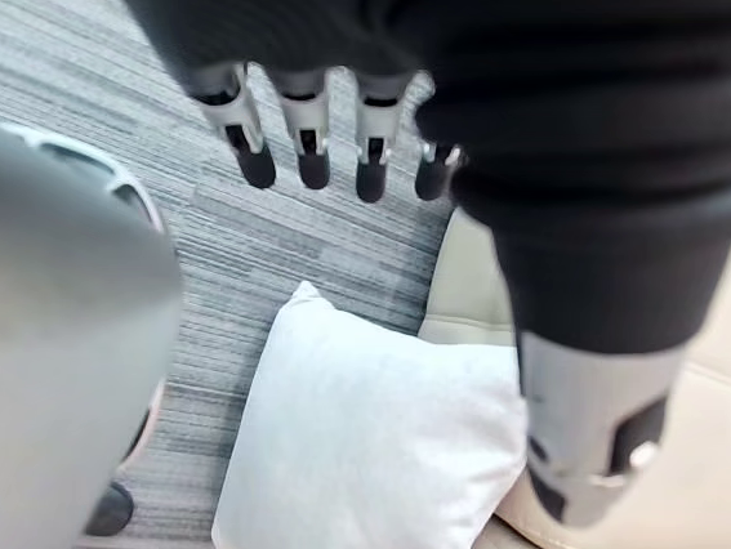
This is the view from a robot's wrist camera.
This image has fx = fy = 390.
From the spot at pixel (159, 543), how far is the spot at pixel (413, 491)?
(a) 40 cm (b) 186 cm (c) 86 cm
Answer: a
Tell me: the spot at pixel (413, 491) or the spot at pixel (62, 44), which is nearer the camera?
(a) the spot at pixel (413, 491) (b) the spot at pixel (62, 44)
Answer: a
What distance is the spot at pixel (466, 492) from the camera at?
(a) 29 cm (b) 15 cm
Answer: a
Tell me the depth offset from the spot at pixel (5, 302) to the spot at pixel (142, 277).
(a) 1 cm (b) 2 cm (c) 4 cm
Answer: c
depth of the spot at pixel (466, 224)
(a) 129 cm (b) 61 cm (c) 273 cm (d) 579 cm
Answer: b
